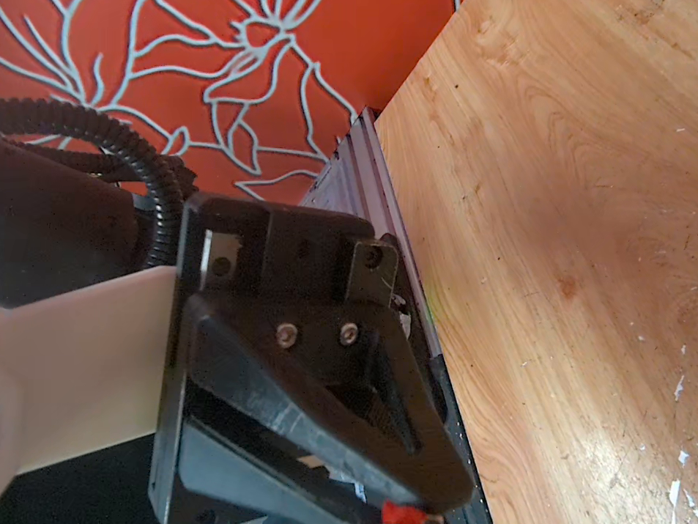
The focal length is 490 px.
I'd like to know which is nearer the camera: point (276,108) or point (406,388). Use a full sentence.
Point (276,108) and point (406,388) differ in depth, and the closer of them is point (406,388).

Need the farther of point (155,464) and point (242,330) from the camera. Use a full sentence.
In terms of distance to the camera, between point (155,464) and point (242,330) the larger belongs to point (155,464).

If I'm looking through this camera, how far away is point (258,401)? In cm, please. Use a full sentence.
Seen from the camera, point (258,401) lies at a depth of 12 centimeters.

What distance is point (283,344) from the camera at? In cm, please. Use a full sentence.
Relative to the camera, point (283,344) sits at a depth of 14 centimeters.

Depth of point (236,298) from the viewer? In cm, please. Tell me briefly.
The range from the camera to point (236,298) is 14 centimeters.

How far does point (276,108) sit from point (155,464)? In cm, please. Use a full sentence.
The real-world distance between point (155,464) and point (276,108) is approximately 55 centimeters.

